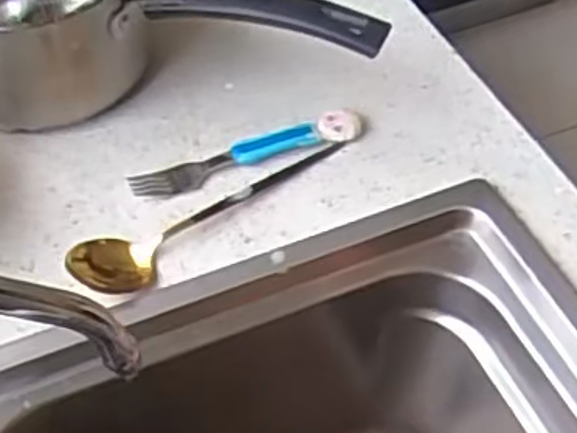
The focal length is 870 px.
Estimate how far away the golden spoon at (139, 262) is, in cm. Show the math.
Opposite edges: (65, 256), (349, 141)
True size parallel to the image plane ~ 18.9 cm
Size in pixels = sqrt((349 - 65)**2 + (256 - 141)**2) = 306 px
Distance from the camera = focal length * true size / size in pixels = 870 * 18.9 / 306 = 53.7 cm
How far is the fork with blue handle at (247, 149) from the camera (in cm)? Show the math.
Opposite edges: (132, 192), (364, 119)
True size parallel to the image plane ~ 15.9 cm
Size in pixels = sqrt((364 - 132)**2 + (192 - 119)**2) = 243 px
Distance from the camera = focal length * true size / size in pixels = 870 * 15.9 / 243 = 56.9 cm
